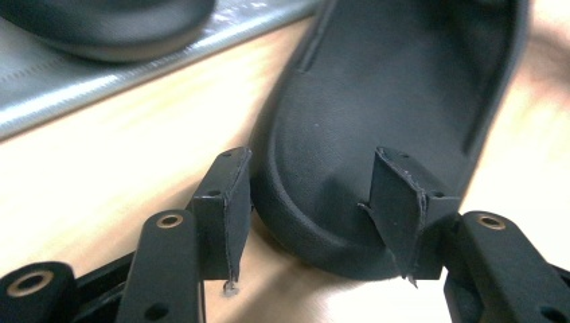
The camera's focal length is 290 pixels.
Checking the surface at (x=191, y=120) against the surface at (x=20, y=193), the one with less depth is the surface at (x=20, y=193).
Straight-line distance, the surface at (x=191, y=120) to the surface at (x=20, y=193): 7 centimeters.
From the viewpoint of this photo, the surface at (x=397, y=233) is 8 centimeters away.
